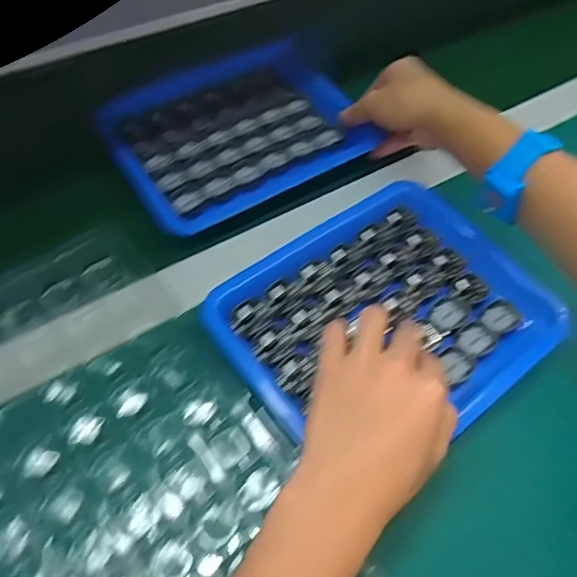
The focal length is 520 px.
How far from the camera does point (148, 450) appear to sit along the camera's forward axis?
0.32 metres

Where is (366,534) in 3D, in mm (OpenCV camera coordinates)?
(39, 122, 257)

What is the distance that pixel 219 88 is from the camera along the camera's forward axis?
1.634 feet

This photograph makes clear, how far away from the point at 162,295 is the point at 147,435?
98 millimetres

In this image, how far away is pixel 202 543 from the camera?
0.30m

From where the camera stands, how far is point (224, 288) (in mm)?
367

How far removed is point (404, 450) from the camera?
272 mm

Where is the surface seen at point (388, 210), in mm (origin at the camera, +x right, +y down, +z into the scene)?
(82, -64, 427)

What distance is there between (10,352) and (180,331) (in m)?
0.11

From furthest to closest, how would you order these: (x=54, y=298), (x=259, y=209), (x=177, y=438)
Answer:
(x=259, y=209)
(x=54, y=298)
(x=177, y=438)

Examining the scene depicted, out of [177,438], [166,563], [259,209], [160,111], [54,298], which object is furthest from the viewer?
[160,111]

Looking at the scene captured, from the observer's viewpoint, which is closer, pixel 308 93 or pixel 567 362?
pixel 567 362

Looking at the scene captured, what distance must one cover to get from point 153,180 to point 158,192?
0.090ft

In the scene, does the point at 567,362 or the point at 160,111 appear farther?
the point at 160,111

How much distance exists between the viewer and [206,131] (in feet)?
1.59

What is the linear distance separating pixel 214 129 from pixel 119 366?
0.25m

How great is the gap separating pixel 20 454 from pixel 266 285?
191mm

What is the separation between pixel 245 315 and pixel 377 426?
0.13 meters

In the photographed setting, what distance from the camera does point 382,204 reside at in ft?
1.41

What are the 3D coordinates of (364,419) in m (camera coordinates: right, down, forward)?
(0.040, 0.070, 0.277)

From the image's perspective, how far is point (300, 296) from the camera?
1.237 feet

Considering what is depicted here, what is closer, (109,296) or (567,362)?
(109,296)

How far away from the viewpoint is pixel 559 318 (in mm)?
372
